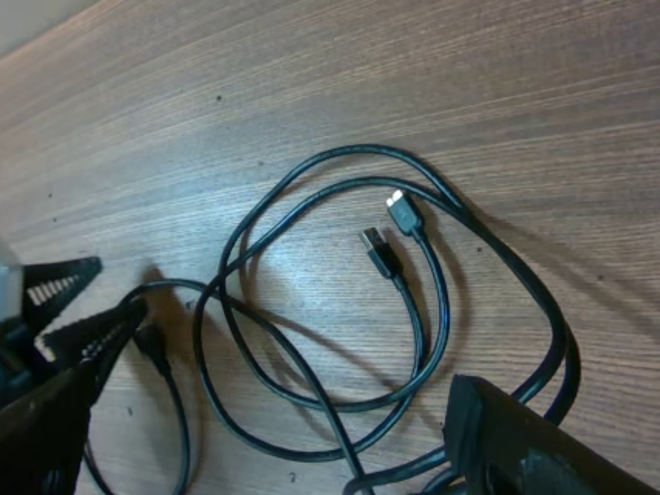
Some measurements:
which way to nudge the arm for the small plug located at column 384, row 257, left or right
right
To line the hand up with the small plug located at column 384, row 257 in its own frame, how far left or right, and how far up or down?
Shift 0.063 meters right and 0.074 meters down.
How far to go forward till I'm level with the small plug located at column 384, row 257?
Around 0.187 meters forward.
